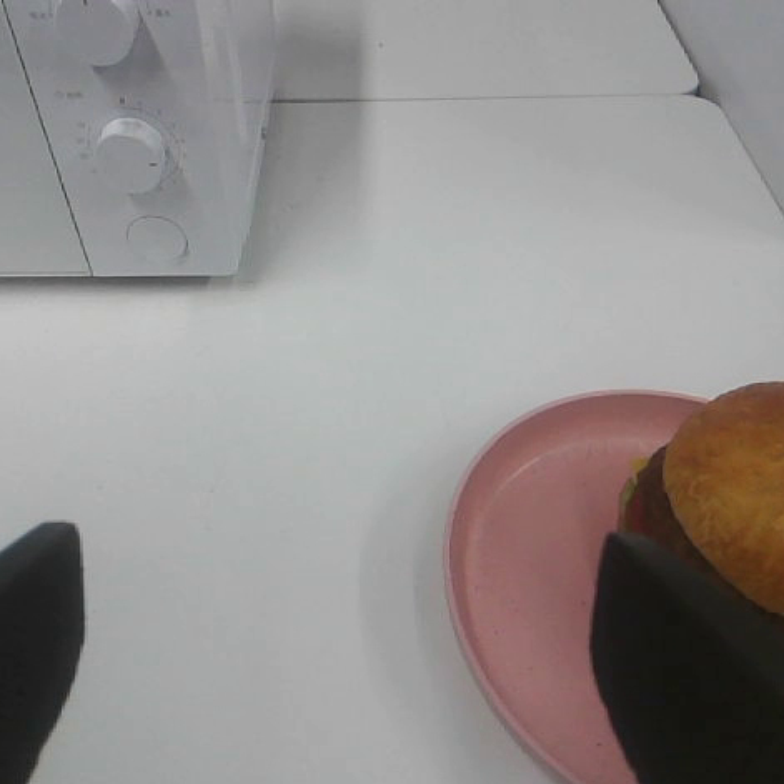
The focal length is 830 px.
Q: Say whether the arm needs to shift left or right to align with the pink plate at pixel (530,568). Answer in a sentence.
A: From the hand's current position, the pink plate is to the right.
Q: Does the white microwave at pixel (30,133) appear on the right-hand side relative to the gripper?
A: No
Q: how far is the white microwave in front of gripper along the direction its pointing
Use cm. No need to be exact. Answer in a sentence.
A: The approach-axis offset between the TCP and the white microwave is 37 cm.
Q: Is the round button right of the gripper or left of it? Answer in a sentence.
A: Relative to my fingers, the round button is on my left.
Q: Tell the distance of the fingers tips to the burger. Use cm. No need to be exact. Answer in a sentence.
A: From the fingertips, the distance to the burger comes to 21 cm.
